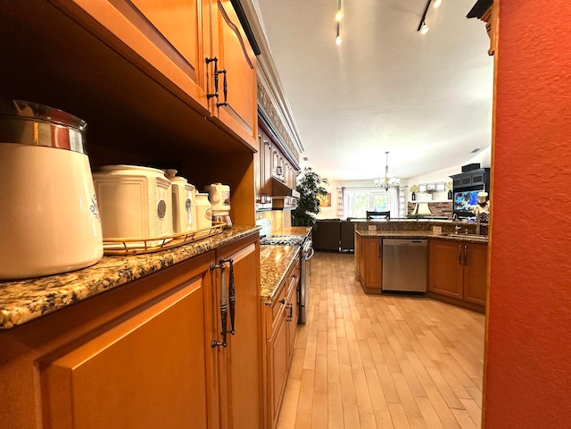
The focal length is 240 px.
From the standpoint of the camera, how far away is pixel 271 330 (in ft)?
4.22

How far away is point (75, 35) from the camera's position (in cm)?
41

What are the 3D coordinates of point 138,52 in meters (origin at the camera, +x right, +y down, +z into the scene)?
(-0.28, -0.31, 0.47)

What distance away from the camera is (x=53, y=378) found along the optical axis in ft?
0.97

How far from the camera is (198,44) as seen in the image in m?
0.69

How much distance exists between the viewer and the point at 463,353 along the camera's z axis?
223 centimetres

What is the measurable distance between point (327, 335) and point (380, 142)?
4.34 meters

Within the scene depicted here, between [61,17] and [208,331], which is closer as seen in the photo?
[61,17]

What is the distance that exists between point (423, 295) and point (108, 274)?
4.15 metres

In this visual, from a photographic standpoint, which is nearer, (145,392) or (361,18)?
(145,392)

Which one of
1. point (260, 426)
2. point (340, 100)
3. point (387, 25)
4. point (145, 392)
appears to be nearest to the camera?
point (145, 392)

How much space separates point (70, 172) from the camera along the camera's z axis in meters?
0.38

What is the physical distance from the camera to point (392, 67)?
2.49 meters

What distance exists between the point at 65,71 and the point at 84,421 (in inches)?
25.7

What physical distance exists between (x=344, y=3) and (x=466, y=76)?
1.97m

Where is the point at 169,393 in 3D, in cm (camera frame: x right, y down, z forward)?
(-25, 38, 52)

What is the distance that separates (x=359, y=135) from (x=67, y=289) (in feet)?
16.8

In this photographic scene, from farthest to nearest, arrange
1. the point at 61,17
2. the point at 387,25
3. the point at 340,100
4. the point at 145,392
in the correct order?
the point at 340,100
the point at 387,25
the point at 145,392
the point at 61,17

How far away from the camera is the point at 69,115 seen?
394 millimetres

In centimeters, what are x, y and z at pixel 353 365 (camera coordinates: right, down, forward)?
(59, 130, 207)

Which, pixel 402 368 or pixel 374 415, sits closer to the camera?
pixel 374 415

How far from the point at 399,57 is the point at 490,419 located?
2.71 m

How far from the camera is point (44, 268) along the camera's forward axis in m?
0.35
